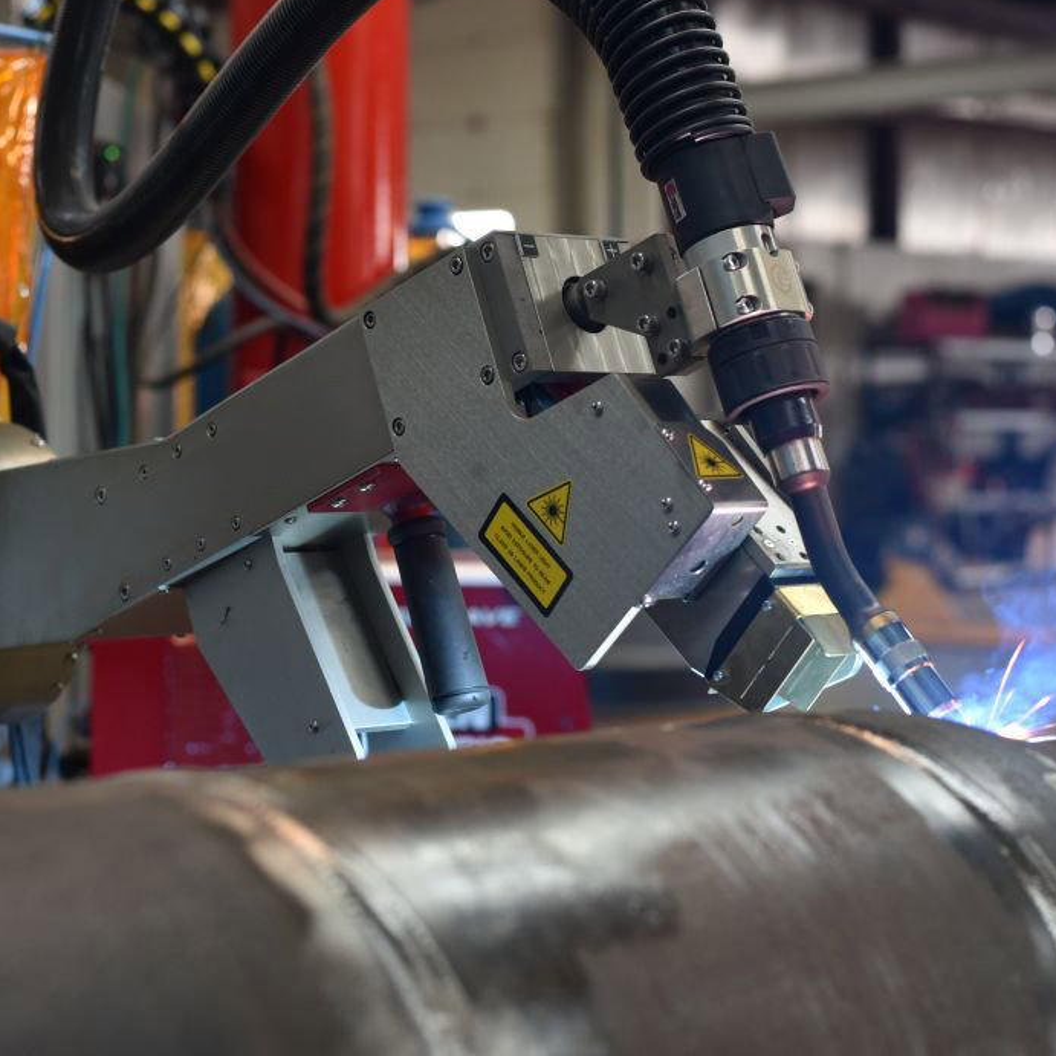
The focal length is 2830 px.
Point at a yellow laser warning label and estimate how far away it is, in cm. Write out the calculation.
Pixel: (524, 555)
Endpoints: (492, 506), (558, 601)
Span in pixels = sqrt((558 - 492)^2 + (601 - 506)^2) = 116 px
True span: about 6.4 cm
Depth = focal length * true span / span in pixels = 2830 * 6.4 / 116 = 156.1 cm
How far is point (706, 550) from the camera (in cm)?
152.5
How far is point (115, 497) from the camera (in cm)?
184.2
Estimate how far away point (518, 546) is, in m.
1.58
